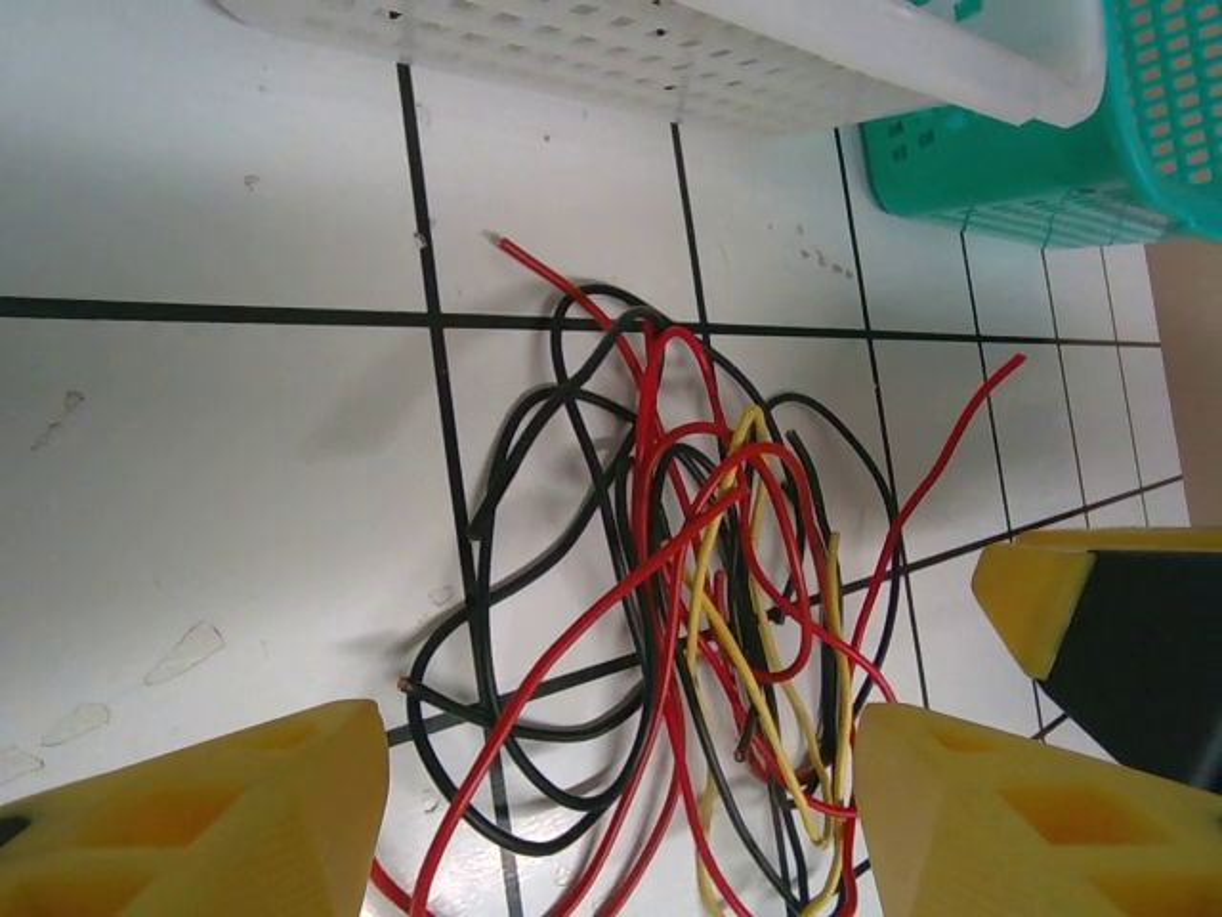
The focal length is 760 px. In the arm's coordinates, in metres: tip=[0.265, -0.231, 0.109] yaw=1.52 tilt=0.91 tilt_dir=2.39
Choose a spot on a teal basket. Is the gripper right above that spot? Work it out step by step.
Teal basket: at (1135, 172)
Where the gripper would land: (335, 676)
Offset right in the picture ≈ 0.199 m
Offset up in the picture ≈ 0.148 m
Picture right, in the arm's axes = (cos(yaw), sin(yaw)) = (cos(1.52), sin(1.52)) = (0.051, 0.999)
Picture up, in the arm's axes = (-sin(yaw), cos(yaw)) = (-0.999, 0.051)
Move = offset right × picture right + offset up × picture up = 0.199 × (0.051, 0.999) + 0.148 × (-0.999, 0.051) = (-0.138, 0.206) m
New position = tip + move = (0.265, -0.231) + (-0.138, 0.206) = (0.127, -0.025) m
Distance to move = √((-0.138)² + 0.206²) = 0.248 m
Lined up (within 0.02 m)? 0.248 ≥ 0.02, so no
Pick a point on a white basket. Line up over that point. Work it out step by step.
White basket: at (757, 65)
Where the gripper would land: (335, 676)
Offset right in the picture ≈ 0.072 m
Offset up in the picture ≈ 0.150 m
Picture right, in the arm's axes = (cos(yaw), sin(yaw)) = (cos(1.52), sin(1.52)) = (0.051, 0.999)
Picture up, in the arm's axes = (-sin(yaw), cos(yaw)) = (-0.999, 0.051)
Move = offset right × picture right + offset up × picture up = 0.072 × (0.051, 0.999) + 0.150 × (-0.999, 0.051) = (-0.146, 0.080) m
New position = tip + move = (0.265, -0.231) + (-0.146, 0.080) = (0.119, -0.151) m
Distance to move = √((-0.146)² + 0.080²) = 0.166 m
Already lined up (within 0.02 m)? 0.166 ≥ 0.02, so no
